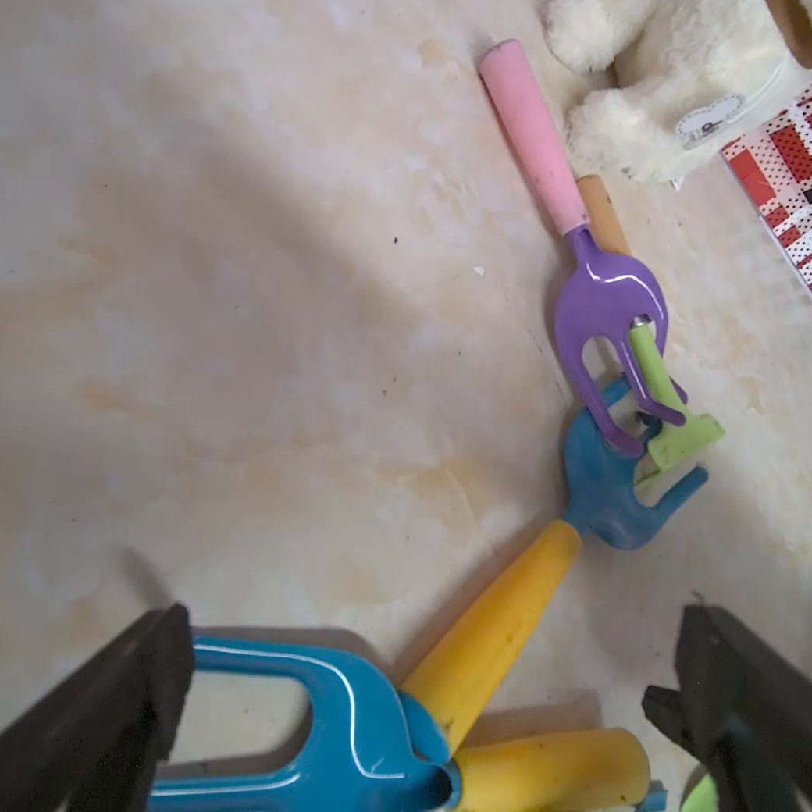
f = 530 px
Is the handle at [509, 78] to your left, gripper-wise? Return a boolean.
False
In the wrist camera's image, what's the vertical gap between the handle at [509, 78] and the gripper's pointing direction (cm)?
Up 7.7 centimeters
Distance of the handle at [509, 78] from the lens (cm)?
28.2 centimeters
